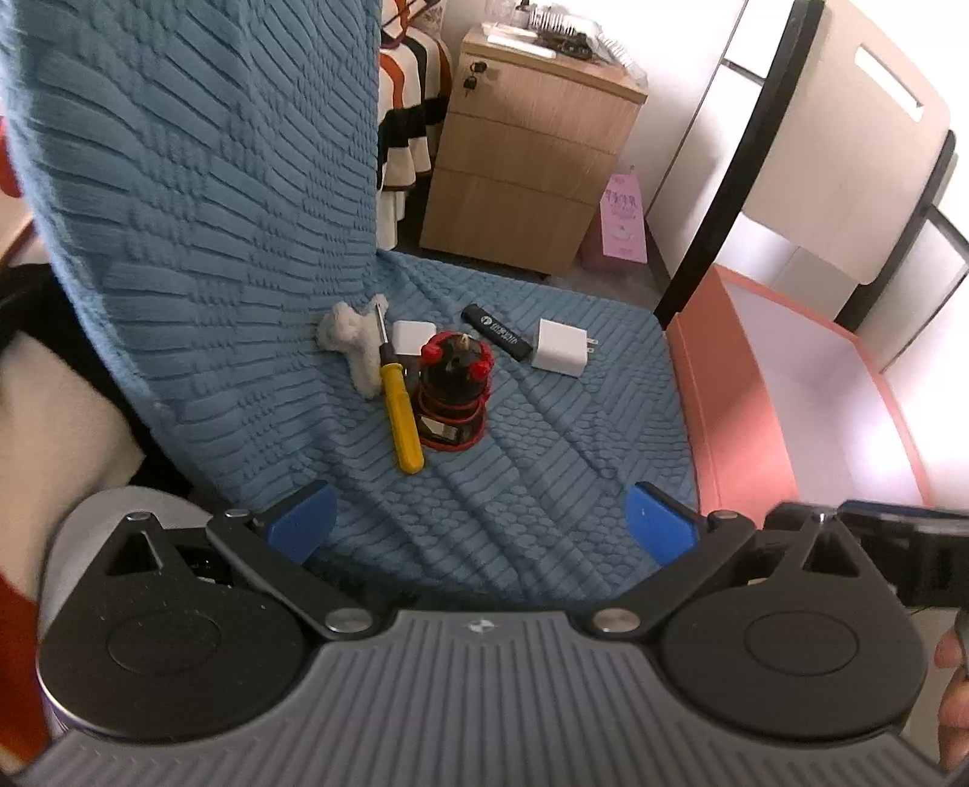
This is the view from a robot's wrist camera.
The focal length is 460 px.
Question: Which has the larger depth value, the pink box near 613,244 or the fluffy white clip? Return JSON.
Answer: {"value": "pink box"}

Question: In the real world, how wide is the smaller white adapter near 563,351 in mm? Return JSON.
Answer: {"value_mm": 56}

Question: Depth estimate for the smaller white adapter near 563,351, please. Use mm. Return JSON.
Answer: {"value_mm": 445}

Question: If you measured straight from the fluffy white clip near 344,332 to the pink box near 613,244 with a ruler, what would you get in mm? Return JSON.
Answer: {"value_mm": 1060}

